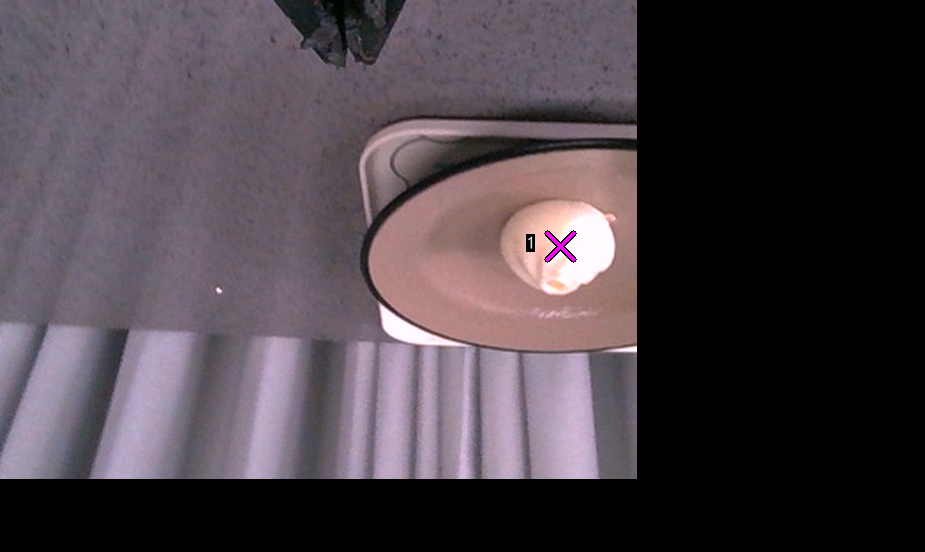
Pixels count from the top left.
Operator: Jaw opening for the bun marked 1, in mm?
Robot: 55 millimetres
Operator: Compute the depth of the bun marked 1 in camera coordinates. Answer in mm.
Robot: 353 millimetres
